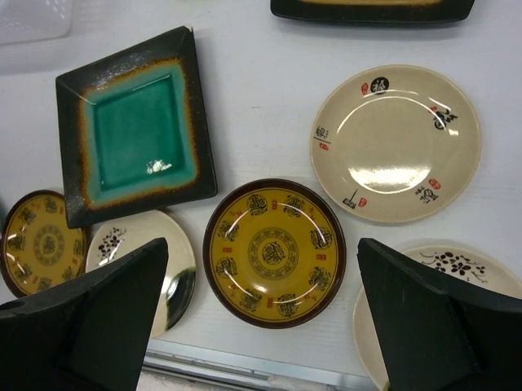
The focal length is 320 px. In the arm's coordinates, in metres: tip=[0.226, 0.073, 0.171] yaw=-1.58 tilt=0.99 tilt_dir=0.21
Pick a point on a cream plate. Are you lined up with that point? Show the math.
Cream plate: at (466, 265)
Going straight down, the gripper lands at: (318, 239)
Offset right in the picture ≈ 0.131 m
Offset up in the picture ≈ -0.023 m
Picture right, in the arm's axes = (cos(yaw), sin(yaw)) = (cos(-1.58), sin(-1.58)) = (-0.009, -1.000)
Picture up, in the arm's axes = (-sin(yaw), cos(yaw)) = (1.000, -0.009)
Move = offset right * picture right + offset up * picture up = 0.131 * (-0.009, -1.000) + (-0.023) * (1.000, -0.009) = (-0.024, -0.131) m
New position = tip + move = (0.226, 0.073) + (-0.024, -0.131) = (0.202, -0.058) m
Distance to move = sqrt((-0.024)^2 + (-0.131)^2) = 0.133 m
Lined up (within 0.02 m)? 0.133 >= 0.02, so no
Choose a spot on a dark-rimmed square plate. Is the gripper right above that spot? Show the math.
Dark-rimmed square plate: at (134, 142)
Going straight down, the gripper lands at: (318, 239)
Offset right in the picture ≈ -0.219 m
Offset up in the picture ≈ 0.118 m
Picture right, in the arm's axes = (cos(yaw), sin(yaw)) = (cos(-1.58), sin(-1.58)) = (-0.009, -1.000)
Picture up, in the arm's axes = (-sin(yaw), cos(yaw)) = (1.000, -0.009)
Move = offset right * picture right + offset up * picture up = -0.219 * (-0.009, -1.000) + 0.118 * (1.000, -0.009) = (0.120, 0.218) m
New position = tip + move = (0.226, 0.073) + (0.120, 0.218) = (0.346, 0.291) m
Distance to move = sqrt(0.120^2 + 0.218^2) = 0.249 m
Lined up (within 0.02 m)? 0.249 >= 0.02, so no
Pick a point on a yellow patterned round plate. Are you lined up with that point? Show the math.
Yellow patterned round plate: at (44, 252)
Going straight down, the gripper lands at: (318, 239)
Offset right in the picture ≈ -0.365 m
Offset up in the picture ≈ -0.017 m
Picture right, in the arm's axes = (cos(yaw), sin(yaw)) = (cos(-1.58), sin(-1.58)) = (-0.009, -1.000)
Picture up, in the arm's axes = (-sin(yaw), cos(yaw)) = (1.000, -0.009)
Move = offset right * picture right + offset up * picture up = -0.365 * (-0.009, -1.000) + (-0.017) * (1.000, -0.009) = (-0.014, 0.365) m
New position = tip + move = (0.226, 0.073) + (-0.014, 0.365) = (0.212, 0.438) m
Distance to move = sqrt((-0.014)^2 + 0.365^2) = 0.365 m
Lined up (within 0.02 m)? 0.365 >= 0.02, so no
